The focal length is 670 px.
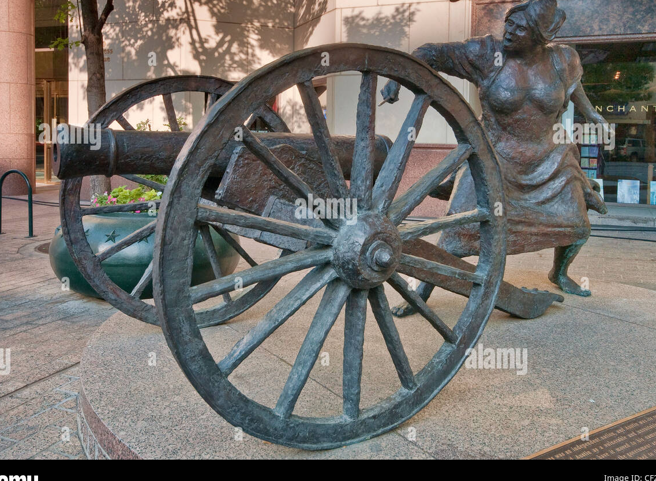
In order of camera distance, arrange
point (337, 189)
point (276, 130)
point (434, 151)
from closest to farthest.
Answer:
point (337, 189)
point (276, 130)
point (434, 151)

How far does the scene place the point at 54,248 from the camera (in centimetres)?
552

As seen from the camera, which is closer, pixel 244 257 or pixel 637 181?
pixel 244 257

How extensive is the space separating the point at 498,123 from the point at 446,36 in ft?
20.3

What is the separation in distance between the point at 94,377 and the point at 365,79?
73.2 inches

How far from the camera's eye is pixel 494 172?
2.82 meters

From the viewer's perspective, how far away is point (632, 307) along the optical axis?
15.0 ft

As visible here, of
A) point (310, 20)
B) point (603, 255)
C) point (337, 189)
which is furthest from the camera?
point (310, 20)

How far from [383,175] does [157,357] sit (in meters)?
1.58

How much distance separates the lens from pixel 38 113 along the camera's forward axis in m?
17.1

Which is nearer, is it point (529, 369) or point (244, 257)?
point (529, 369)

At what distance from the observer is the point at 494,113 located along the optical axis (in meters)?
4.27

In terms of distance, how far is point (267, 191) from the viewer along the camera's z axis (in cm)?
273

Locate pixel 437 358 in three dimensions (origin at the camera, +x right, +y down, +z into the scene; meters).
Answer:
(0.45, 0.48, 2.73)

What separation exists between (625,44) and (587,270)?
5.72 meters

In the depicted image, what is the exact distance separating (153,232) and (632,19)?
797cm

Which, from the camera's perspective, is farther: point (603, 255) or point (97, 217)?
point (603, 255)

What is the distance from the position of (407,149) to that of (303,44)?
10.3m

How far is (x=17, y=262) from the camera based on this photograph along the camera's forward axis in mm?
7003

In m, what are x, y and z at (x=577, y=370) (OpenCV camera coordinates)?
(1.24, 0.65, 3.34)

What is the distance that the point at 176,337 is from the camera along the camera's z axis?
2.06 meters

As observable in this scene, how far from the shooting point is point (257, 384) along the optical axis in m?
3.05

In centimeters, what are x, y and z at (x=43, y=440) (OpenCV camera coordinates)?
(-129, 91, 302)
